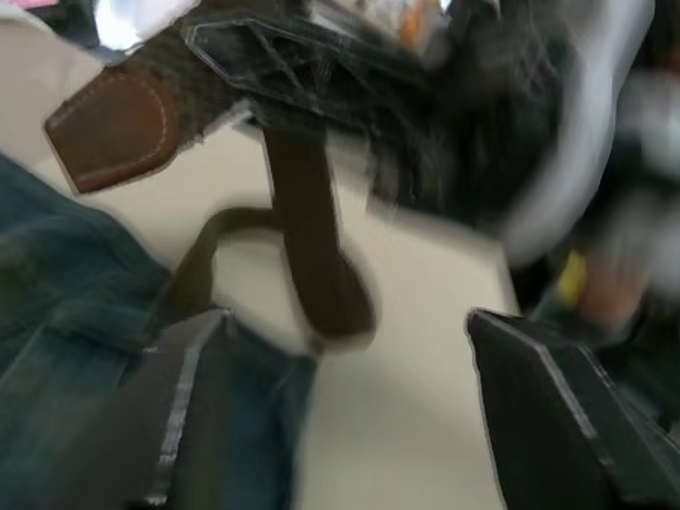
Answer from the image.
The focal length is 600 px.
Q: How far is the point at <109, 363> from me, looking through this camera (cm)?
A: 26.7 centimeters
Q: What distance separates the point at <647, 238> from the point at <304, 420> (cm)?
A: 18.7 centimeters
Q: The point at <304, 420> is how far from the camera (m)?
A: 0.308 meters
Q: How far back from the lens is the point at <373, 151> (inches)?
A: 6.5 inches
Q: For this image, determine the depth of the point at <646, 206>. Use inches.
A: 7.5 inches
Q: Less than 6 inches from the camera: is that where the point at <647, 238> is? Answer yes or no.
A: No
